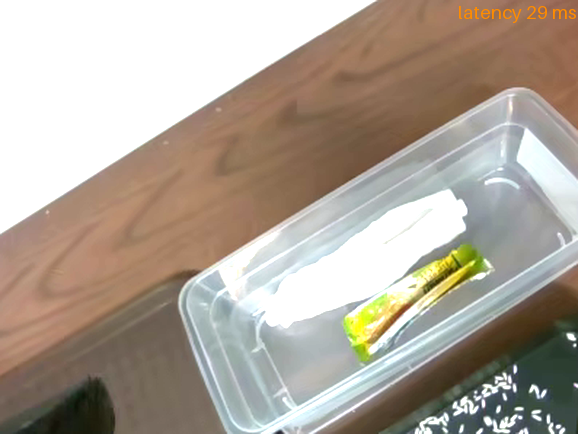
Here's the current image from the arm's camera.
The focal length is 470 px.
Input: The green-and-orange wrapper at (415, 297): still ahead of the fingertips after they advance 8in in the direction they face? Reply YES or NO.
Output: YES
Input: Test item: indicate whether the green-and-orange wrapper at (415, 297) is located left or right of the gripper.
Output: right
